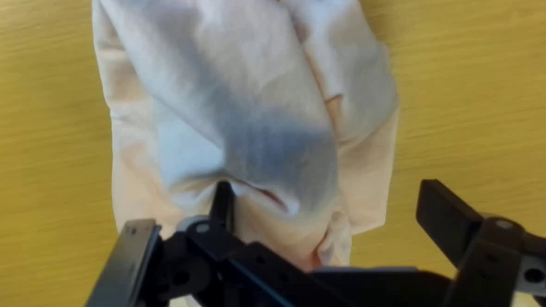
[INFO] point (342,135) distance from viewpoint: 0.17 m
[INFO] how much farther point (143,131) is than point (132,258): 0.10 m
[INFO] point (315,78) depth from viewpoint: 0.16 m
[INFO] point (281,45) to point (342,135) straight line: 0.05 m
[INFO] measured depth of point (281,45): 0.15 m
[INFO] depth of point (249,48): 0.15 m
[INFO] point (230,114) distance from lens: 0.15 m
